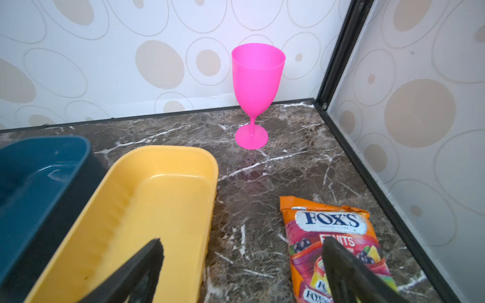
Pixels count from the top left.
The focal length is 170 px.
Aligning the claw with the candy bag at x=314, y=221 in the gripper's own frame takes 4.0 inches to the right and 4.0 inches down.
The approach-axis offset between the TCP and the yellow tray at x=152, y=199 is 6.3 inches.
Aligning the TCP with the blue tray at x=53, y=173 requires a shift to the left.
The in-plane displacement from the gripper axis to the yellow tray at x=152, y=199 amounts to 5.9 inches to the left and 4.3 inches down.
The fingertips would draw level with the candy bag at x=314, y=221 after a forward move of 4.2 inches.
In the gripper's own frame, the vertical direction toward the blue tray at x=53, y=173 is down.
